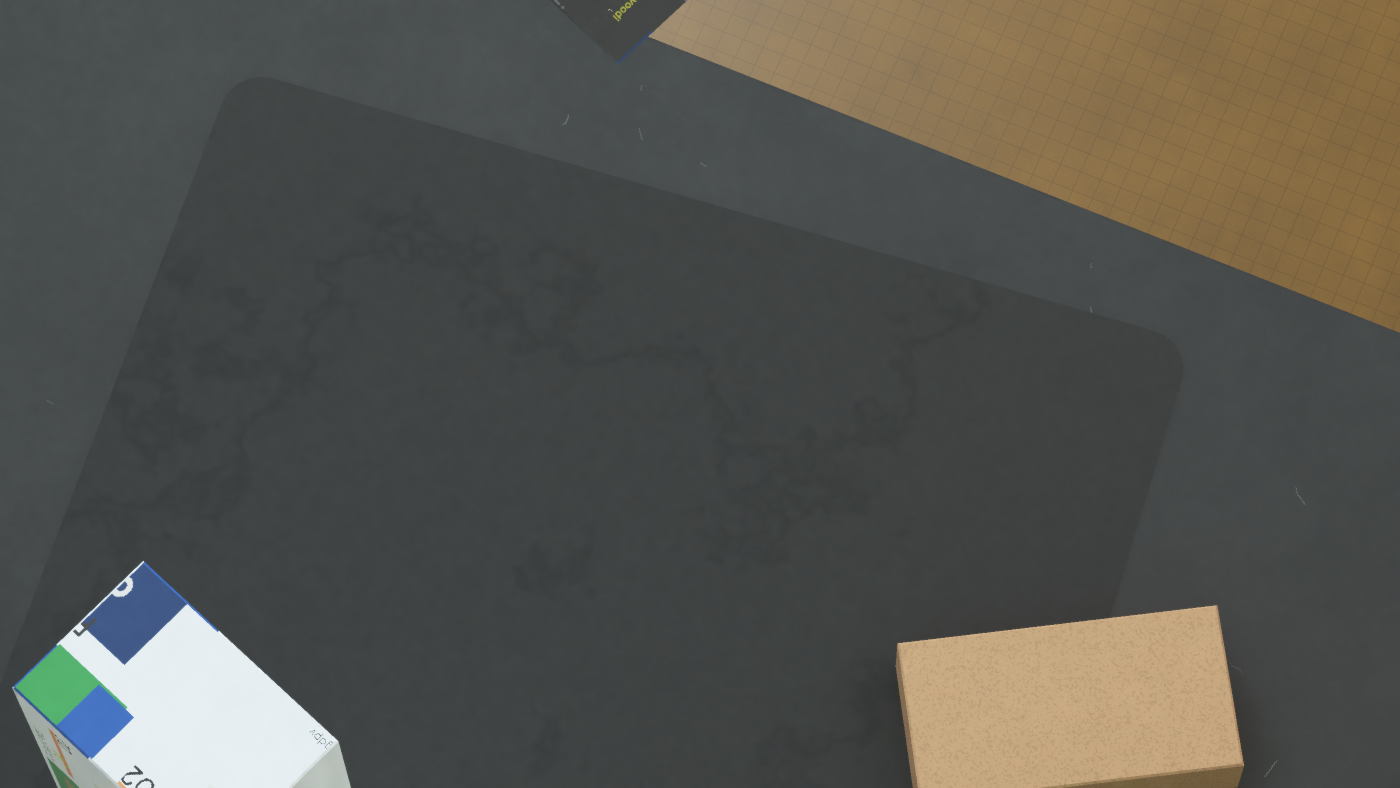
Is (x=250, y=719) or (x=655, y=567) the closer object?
(x=250, y=719)

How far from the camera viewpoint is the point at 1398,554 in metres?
1.886

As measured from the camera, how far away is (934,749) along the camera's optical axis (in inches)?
72.09

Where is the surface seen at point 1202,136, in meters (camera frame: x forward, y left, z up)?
(2.675, -0.264, 0.135)

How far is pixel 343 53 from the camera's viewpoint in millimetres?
1964

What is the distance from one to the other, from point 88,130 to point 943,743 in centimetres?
41.3

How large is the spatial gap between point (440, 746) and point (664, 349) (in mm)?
176

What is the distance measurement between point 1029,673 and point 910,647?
0.044 m

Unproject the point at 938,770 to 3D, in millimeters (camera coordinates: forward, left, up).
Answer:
(1828, -86, -135)

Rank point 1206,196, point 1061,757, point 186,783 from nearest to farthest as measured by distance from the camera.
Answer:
1. point 186,783
2. point 1061,757
3. point 1206,196

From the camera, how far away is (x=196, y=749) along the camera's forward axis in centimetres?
169.5

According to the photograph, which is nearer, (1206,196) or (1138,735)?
(1138,735)

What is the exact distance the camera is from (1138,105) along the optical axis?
2682 millimetres

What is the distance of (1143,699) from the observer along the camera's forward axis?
72.32 inches

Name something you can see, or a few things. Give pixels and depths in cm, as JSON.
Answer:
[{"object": "box", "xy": [1074, 705], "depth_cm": 183.6}]

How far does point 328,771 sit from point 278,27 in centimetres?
37.4

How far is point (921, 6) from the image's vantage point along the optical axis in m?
2.704

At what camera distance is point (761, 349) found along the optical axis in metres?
1.918
